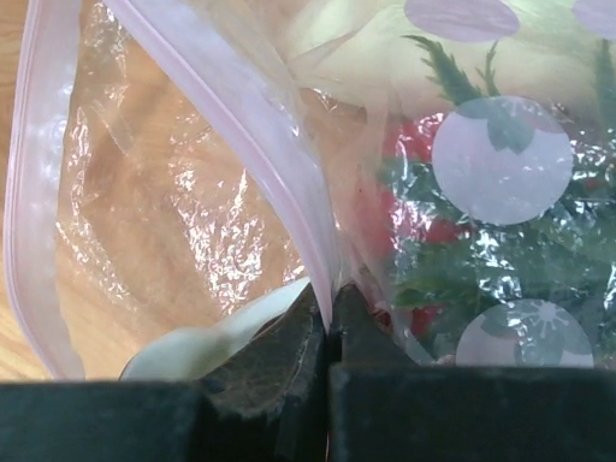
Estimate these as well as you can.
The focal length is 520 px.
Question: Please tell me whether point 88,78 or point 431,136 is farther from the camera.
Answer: point 88,78

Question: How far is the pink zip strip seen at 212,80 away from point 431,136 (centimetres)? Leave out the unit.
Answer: 5.3

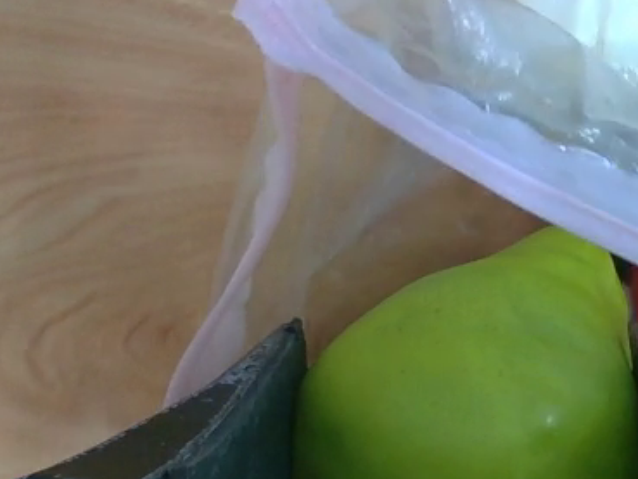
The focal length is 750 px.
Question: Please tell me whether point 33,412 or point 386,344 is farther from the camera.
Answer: point 33,412

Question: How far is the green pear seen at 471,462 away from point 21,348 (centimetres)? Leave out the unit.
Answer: 8.7

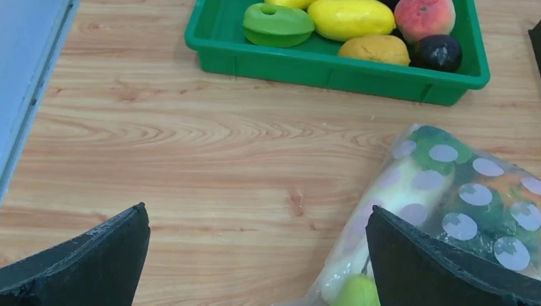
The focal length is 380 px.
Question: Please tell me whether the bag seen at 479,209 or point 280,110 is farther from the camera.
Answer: point 280,110

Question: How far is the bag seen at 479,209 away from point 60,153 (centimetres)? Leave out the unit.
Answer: 43.9

